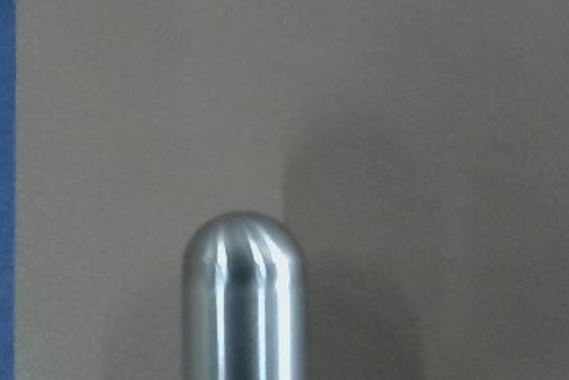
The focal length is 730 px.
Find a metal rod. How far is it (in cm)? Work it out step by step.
Location: (243, 281)
Endpoints: (183, 346), (304, 344)
Span in pixels = √((304 − 183)² + (346 − 344)²) = 121 px
True span ≈ 2.4 cm
Depth = focal length × true span / span in pixels = 730 × 2.4 / 121 = 14.5 cm
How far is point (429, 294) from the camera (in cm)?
16.4
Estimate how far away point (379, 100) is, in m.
0.168
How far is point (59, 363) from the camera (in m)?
0.179
